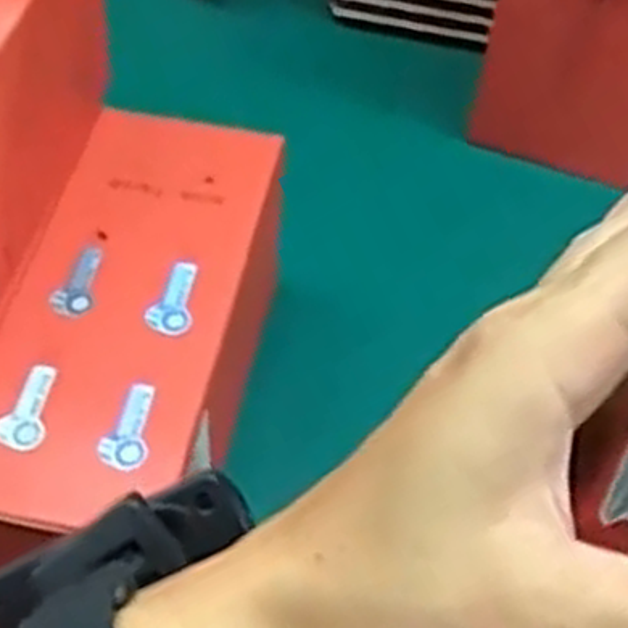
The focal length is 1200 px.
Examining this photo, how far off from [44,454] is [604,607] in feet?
0.694

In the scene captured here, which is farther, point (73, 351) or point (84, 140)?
point (84, 140)

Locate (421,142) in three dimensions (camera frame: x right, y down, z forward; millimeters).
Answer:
(52, -84, 595)

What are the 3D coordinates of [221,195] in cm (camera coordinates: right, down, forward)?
(-3.4, -4.3, 43.8)

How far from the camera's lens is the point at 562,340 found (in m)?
0.225

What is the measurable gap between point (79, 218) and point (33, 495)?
0.366 feet

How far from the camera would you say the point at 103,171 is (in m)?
0.442

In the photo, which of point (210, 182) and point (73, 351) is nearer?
point (73, 351)

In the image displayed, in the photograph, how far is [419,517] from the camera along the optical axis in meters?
0.223

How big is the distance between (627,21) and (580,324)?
32.6 cm

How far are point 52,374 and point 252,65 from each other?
0.300 meters

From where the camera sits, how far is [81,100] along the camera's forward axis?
44.3 cm

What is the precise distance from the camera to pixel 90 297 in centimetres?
40.4

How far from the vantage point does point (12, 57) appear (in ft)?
1.201

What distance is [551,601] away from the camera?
203 mm

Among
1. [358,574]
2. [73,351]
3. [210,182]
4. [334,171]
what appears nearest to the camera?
[358,574]

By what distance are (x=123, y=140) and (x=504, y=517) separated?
0.282 meters

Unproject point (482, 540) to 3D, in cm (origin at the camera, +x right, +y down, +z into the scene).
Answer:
(3.0, 4.0, 21.4)

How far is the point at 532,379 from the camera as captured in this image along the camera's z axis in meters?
0.221

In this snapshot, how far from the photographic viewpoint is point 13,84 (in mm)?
373

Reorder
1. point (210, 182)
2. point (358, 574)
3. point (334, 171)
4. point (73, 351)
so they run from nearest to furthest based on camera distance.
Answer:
point (358, 574) → point (73, 351) → point (210, 182) → point (334, 171)

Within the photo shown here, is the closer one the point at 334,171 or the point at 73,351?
the point at 73,351

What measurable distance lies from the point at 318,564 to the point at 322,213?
39.6 cm
